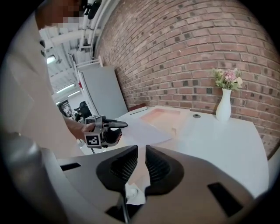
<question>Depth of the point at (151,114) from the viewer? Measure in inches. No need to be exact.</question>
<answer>24 inches</answer>
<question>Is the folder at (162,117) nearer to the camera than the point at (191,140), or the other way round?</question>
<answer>The point at (191,140)</answer>
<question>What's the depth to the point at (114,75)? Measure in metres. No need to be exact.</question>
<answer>1.04 metres</answer>
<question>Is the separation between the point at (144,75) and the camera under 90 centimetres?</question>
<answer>Yes</answer>
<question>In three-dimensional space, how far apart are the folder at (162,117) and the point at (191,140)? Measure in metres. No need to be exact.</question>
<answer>0.31 metres</answer>
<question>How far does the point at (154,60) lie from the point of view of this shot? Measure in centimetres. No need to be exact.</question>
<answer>55 centimetres</answer>
